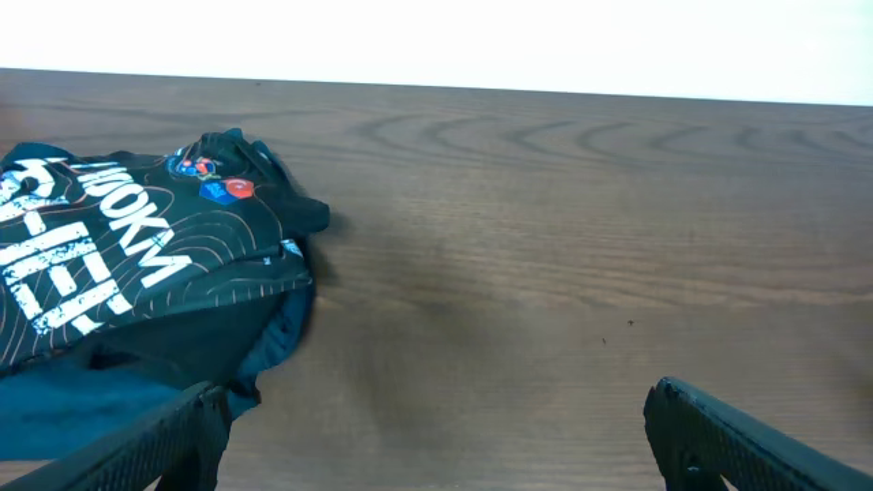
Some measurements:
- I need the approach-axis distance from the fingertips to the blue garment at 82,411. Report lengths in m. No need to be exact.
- 0.16 m
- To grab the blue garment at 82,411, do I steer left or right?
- left
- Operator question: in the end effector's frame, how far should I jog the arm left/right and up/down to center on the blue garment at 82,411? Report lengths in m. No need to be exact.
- left by 0.26 m, then down by 0.18 m
